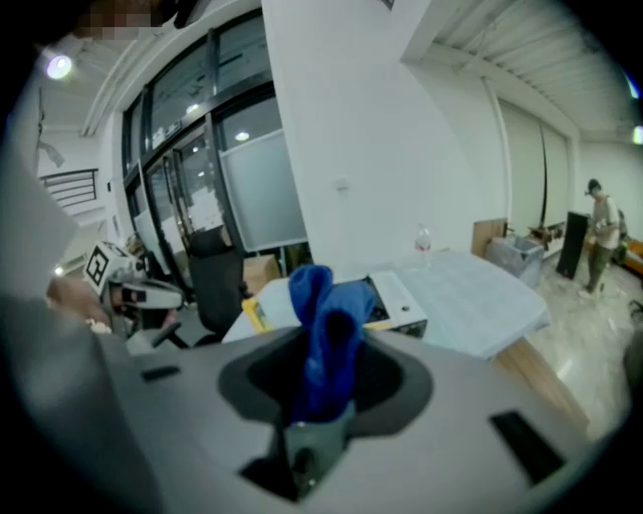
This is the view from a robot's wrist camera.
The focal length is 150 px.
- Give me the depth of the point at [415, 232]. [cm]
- I'd estimate 124.8 cm.
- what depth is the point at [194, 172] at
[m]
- The camera is 1.482 m from the point at [194, 172].
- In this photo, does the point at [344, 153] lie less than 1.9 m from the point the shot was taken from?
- Yes
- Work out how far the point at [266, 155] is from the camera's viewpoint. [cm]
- The depth is 141.3 cm.
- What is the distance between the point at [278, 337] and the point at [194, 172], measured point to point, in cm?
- Roughly 246.8 cm in a straight line.
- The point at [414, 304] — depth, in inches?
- Its depth is about 14.1 in.
